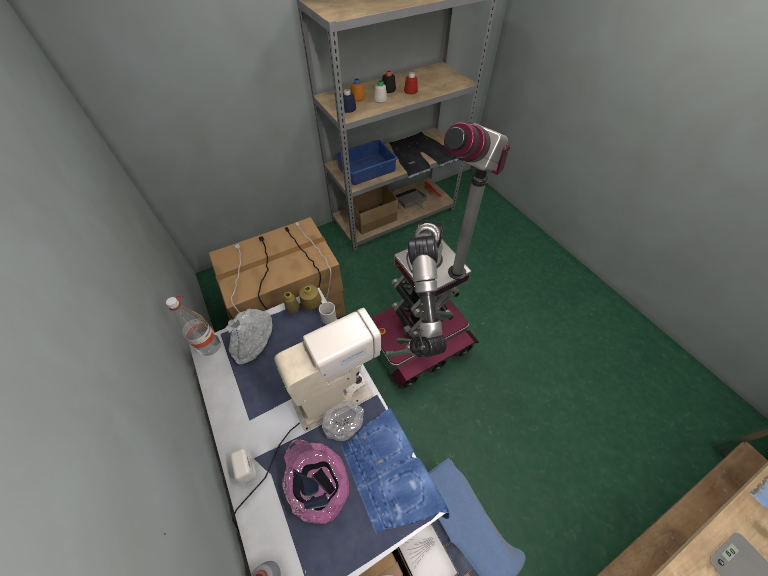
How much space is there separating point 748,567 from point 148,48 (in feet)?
10.981

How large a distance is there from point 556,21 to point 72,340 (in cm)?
316.1

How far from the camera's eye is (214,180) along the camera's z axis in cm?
251.6

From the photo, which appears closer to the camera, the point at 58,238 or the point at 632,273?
the point at 58,238

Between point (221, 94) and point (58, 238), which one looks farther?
point (221, 94)

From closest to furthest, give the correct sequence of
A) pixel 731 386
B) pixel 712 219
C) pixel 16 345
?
pixel 16 345, pixel 712 219, pixel 731 386

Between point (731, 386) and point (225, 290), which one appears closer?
point (225, 290)

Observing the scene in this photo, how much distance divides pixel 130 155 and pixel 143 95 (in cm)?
37.6

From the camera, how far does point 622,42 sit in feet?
6.985

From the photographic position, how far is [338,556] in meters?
1.253

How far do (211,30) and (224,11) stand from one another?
0.120 m

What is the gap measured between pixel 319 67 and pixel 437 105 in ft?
3.693

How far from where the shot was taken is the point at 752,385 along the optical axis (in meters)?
2.265

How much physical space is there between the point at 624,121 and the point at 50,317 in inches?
117.93

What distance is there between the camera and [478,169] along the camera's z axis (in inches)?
49.23

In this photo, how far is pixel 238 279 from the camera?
7.128 feet

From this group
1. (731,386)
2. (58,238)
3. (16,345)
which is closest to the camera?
(16,345)

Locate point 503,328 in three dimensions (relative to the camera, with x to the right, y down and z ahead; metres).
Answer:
(0.902, 0.306, 2.670)

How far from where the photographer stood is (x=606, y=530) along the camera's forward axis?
192.1 centimetres

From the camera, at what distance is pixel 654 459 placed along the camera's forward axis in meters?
2.130

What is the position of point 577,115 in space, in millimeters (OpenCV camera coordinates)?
(1398, -1247, 2557)

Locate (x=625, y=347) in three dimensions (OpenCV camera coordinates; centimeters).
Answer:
(175.6, 43.3, 257.2)

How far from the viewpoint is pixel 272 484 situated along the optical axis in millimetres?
1388
